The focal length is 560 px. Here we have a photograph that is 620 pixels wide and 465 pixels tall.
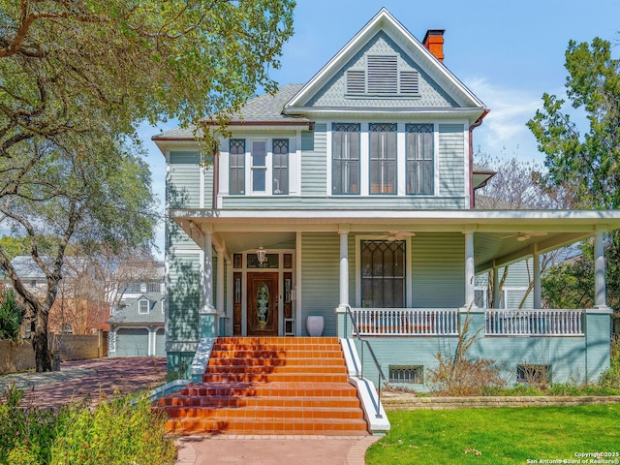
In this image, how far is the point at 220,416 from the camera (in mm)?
9852

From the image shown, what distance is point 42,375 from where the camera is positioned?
1892 centimetres

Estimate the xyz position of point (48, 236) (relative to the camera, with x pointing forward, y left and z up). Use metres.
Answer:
(21.86, 10.27, -0.17)

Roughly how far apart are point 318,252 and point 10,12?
30.0ft

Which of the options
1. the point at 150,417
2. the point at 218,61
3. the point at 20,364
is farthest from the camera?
the point at 20,364

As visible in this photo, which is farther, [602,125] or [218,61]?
[602,125]

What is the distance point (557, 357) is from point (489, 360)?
1.74m

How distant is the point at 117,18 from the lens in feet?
25.5

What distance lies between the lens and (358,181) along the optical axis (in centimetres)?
1527

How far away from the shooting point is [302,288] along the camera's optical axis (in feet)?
50.7

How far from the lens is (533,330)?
13164 mm

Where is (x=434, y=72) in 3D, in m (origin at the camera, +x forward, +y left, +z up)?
(15.33, -3.43, 4.42)

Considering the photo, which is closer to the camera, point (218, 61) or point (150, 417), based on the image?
point (150, 417)

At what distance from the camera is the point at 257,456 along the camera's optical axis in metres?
7.90

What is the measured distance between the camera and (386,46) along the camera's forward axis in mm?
15547

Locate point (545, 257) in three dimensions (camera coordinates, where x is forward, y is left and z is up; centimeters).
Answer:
(2536, -1076, -113)

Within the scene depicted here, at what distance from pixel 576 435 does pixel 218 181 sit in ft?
34.2

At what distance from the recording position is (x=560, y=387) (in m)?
12.2

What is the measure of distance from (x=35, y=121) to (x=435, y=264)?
10.5 m

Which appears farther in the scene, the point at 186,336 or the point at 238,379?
the point at 186,336

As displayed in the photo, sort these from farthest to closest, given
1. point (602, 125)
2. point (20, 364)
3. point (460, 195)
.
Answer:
point (20, 364), point (602, 125), point (460, 195)

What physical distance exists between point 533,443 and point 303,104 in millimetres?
10222

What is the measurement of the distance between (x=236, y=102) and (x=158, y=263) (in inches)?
1627
